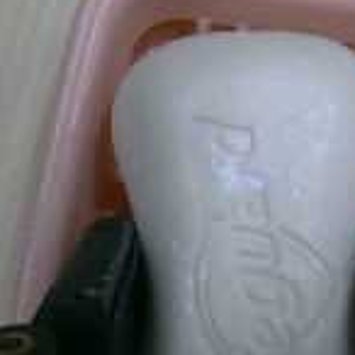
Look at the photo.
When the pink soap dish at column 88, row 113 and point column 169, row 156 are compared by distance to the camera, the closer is point column 169, row 156.
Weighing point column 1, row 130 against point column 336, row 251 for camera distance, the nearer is point column 336, row 251.
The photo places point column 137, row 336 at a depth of 8.1 cm.
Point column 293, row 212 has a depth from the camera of 7.5 cm.
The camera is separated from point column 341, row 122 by 8.0 cm.
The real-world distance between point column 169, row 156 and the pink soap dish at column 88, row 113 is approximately 3.4 cm.
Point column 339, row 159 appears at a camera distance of 7.9 cm.
